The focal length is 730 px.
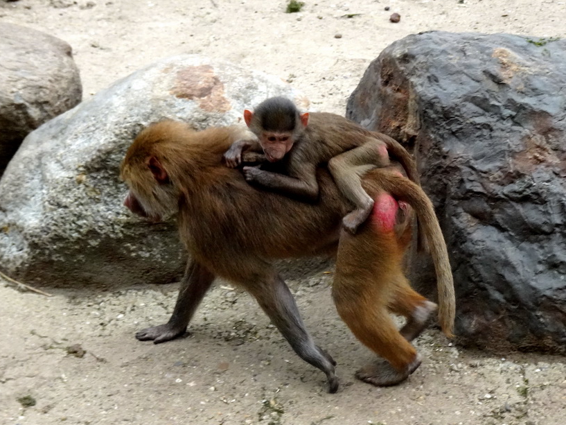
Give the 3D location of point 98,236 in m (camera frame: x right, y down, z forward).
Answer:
(-1.39, 0.18, 5.46)

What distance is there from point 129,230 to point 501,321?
2737mm

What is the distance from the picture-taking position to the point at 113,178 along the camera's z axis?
18.0 feet

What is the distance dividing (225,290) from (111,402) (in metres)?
1.50

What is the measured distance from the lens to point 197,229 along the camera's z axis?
4.40 meters

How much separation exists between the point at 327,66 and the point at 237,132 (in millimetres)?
3190

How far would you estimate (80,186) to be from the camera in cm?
547

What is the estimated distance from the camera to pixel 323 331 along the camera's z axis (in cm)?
513

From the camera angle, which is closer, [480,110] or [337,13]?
[480,110]

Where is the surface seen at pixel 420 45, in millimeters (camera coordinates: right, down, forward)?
(983, -1191, 5179)

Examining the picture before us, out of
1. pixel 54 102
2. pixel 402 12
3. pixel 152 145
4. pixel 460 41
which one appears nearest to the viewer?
pixel 152 145

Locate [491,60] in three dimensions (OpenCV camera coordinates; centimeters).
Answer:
(142, -104, 496)

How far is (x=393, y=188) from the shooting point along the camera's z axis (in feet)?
13.7

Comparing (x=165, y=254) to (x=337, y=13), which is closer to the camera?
(x=165, y=254)

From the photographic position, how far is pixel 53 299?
5498mm

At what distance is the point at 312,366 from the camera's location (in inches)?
189

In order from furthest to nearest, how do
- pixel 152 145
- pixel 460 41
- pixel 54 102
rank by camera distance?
pixel 54 102 → pixel 460 41 → pixel 152 145

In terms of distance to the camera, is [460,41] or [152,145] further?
[460,41]

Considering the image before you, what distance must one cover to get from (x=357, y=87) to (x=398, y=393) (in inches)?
114

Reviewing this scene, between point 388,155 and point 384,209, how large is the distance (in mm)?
436

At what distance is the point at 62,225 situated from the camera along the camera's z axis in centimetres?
543

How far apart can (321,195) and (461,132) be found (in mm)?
1097

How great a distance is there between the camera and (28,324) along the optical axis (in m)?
5.17
